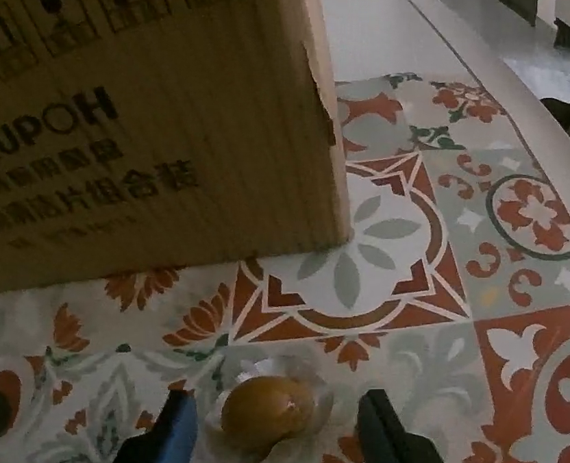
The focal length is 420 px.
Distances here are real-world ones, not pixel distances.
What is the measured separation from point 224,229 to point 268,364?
0.178ft

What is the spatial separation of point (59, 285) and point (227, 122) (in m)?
0.134

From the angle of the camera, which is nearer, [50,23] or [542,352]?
[50,23]

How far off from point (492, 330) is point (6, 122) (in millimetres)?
183

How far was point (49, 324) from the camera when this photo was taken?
0.178 meters

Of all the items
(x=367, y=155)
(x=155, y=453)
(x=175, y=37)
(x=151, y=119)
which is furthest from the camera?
(x=367, y=155)

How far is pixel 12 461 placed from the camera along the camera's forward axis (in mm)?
131

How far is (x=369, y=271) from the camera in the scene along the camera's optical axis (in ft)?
0.535

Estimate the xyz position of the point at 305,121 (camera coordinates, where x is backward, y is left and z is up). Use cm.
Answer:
(-12.3, -0.6, 3.3)

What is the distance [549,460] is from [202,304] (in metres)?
0.142

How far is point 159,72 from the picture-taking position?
109 mm

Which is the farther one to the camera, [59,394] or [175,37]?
[59,394]

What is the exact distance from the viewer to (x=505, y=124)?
8.37 inches

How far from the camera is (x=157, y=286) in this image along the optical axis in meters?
0.179

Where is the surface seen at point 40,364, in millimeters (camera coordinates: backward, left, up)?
(-163, 112, -58)

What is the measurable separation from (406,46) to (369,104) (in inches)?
3.83

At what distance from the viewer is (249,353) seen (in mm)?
148

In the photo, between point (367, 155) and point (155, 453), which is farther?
point (367, 155)

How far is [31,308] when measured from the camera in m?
0.188

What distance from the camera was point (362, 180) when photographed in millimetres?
200

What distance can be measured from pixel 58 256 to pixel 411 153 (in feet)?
0.585

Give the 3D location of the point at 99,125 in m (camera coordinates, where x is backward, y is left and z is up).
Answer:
(-0.122, 0.058, 0.035)

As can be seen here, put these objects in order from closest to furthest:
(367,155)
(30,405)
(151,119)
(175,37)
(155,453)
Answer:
(155,453), (175,37), (151,119), (30,405), (367,155)
